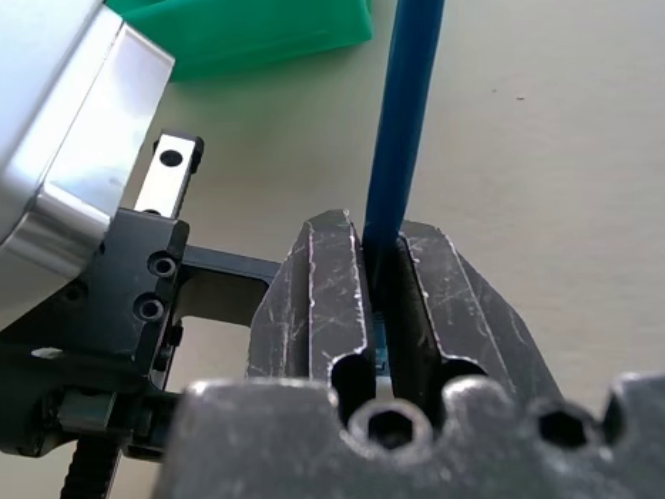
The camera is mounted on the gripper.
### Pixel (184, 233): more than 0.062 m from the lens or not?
yep

